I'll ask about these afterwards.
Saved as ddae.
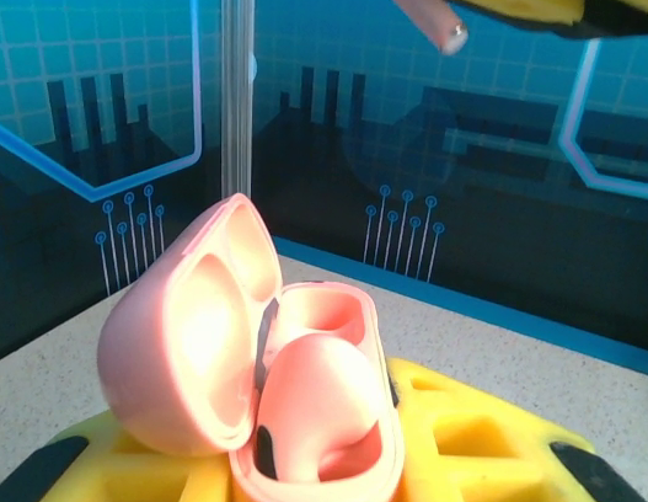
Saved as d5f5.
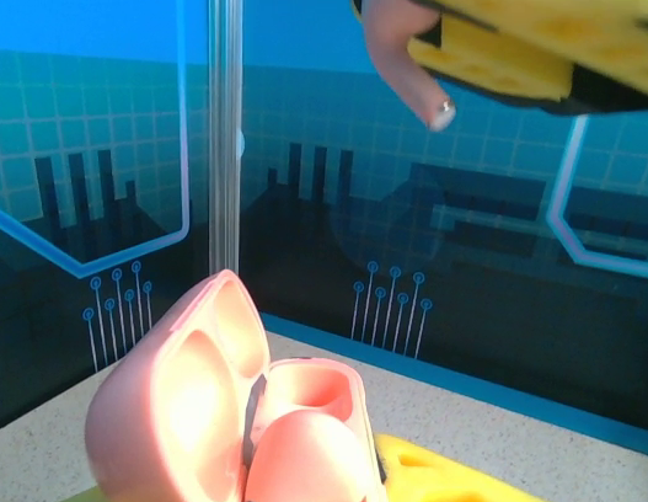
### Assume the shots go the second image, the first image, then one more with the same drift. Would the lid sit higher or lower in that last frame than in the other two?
higher

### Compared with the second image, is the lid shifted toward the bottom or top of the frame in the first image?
top

